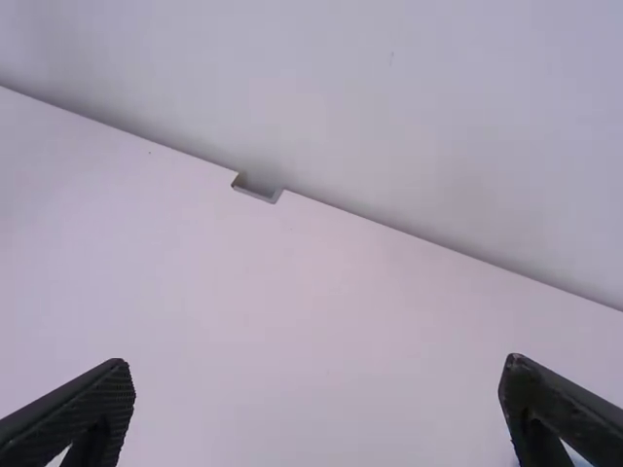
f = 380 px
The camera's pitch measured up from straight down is 38 deg.
